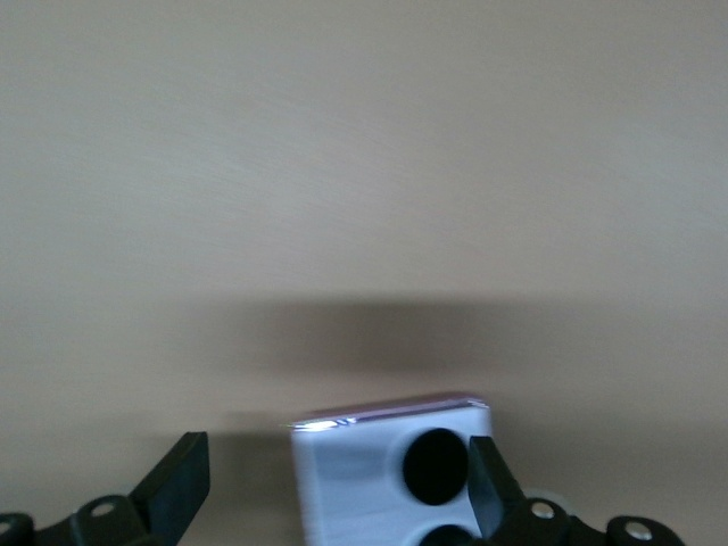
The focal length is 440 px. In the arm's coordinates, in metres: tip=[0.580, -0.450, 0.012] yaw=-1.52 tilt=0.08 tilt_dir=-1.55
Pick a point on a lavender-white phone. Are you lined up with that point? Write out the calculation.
Lavender-white phone: pixel (381, 471)
Spot straight below the gripper: (339, 443)
Error right in the image ≈ 0.015 m
Error up in the image ≈ -0.012 m
Image right, in the arm's axes = (cos(yaw), sin(yaw)) = (cos(-1.52), sin(-1.52)) = (0.051, -0.999)
Image up, in the arm's axes = (-sin(yaw), cos(yaw)) = (0.999, 0.051)
Move = error right × image right + error up × image up = 0.015 × (0.051, -0.999) + (-0.012) × (0.999, 0.051) = (-0.011, -0.016) m
New position = tip + move = (0.580, -0.450) + (-0.011, -0.016) = (0.569, -0.466) m
Distance to move = √((-0.011)² + (-0.016)²) = 0.019 m
Lined up (within 0.02 m)? 0.019 < 0.02, so yes
